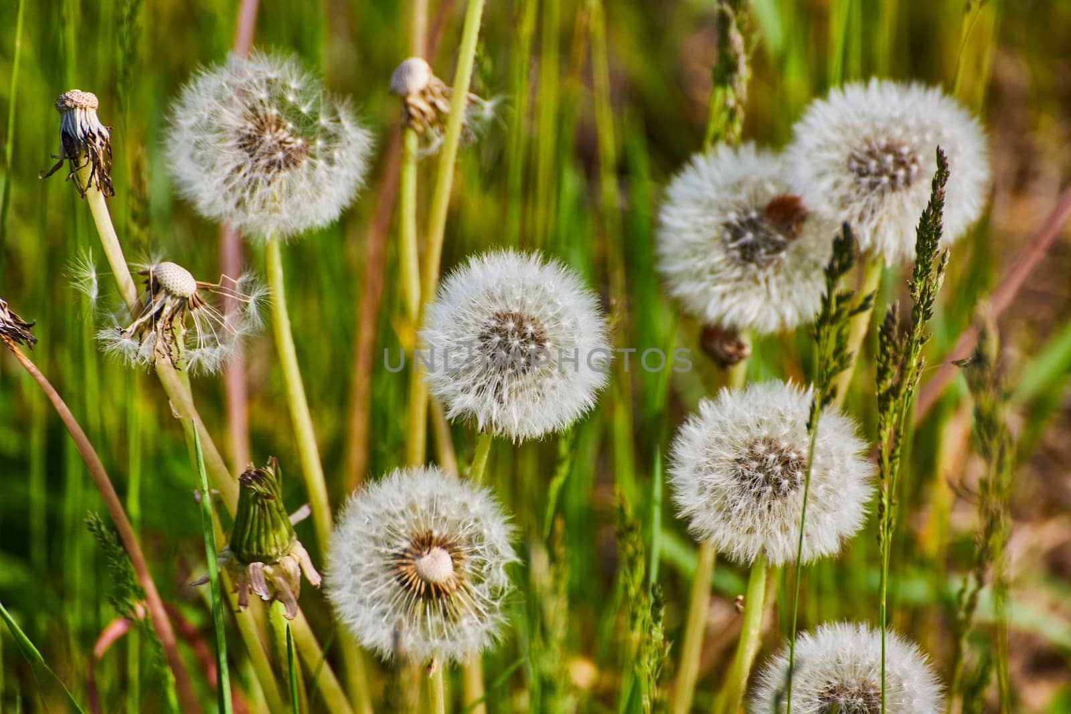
will need to grip the brown seed cluster at (430, 571), how wide is it
Give it in cm. Digits only. 1.8
will need to grip the white dandelion seed head at (768, 476), how wide is it
Give it in cm. Digits only. 4.3
will need to grip the dandelion stem at (297, 396), how wide is it
Give it in cm. Digits only. 0.4
From where this photo was taken, how far away is the brown seed cluster at (430, 571)? Give it in cm. Digits only. 25.4
Before I go further, how long is the brown dandelion seed center at (765, 230)? Give it in cm. Digits only. 2.1
